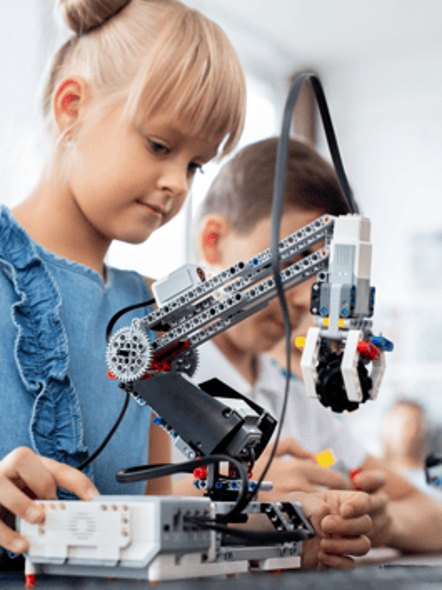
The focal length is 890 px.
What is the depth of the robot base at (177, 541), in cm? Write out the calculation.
Opposite edges: (21, 534), (313, 526)
Real size ≈ 19.5 cm
Size in pixels = √((313 - 21)² + (534 - 526)²) = 292 px
Depth = focal length · real size / size in pixels = 890 · 19.5 / 292 = 59.4 cm
